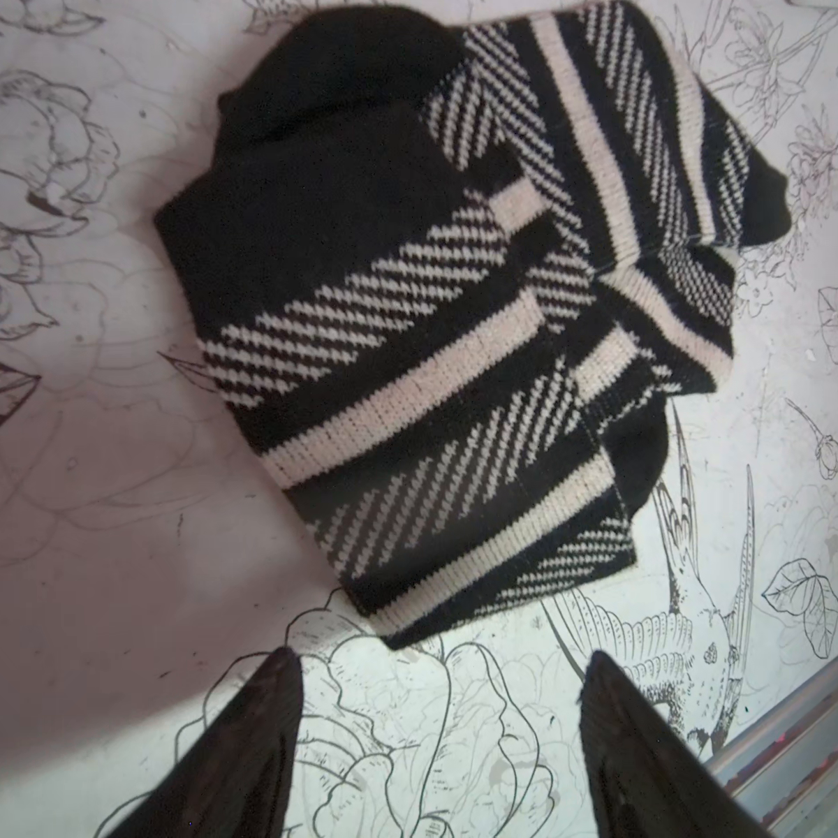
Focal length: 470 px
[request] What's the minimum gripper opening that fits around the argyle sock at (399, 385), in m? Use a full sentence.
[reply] Width-wise, the argyle sock at (399, 385) comes in at 0.074 metres.
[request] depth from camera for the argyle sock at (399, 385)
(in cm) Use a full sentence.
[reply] Looking through the camera, the argyle sock at (399, 385) is about 10.9 centimetres away.
